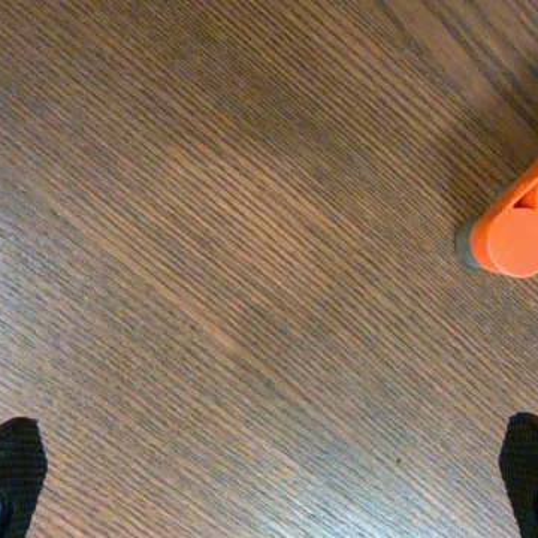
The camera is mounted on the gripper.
- Tell me how to nudge the arm so it's aiming right at the orange bit holder at x=511, y=241. Answer in mm.
- 62 millimeters right, 24 millimeters up
- From the camera, how far is the orange bit holder at x=511, y=241? Answer in mm.
- 126 millimeters
